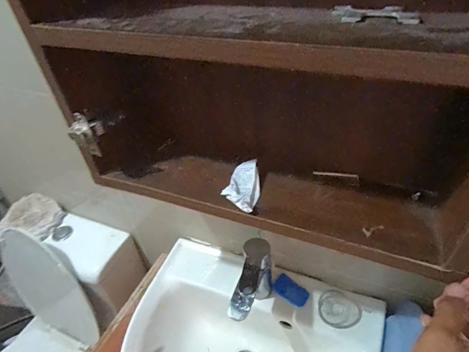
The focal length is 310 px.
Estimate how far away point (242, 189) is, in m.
0.409
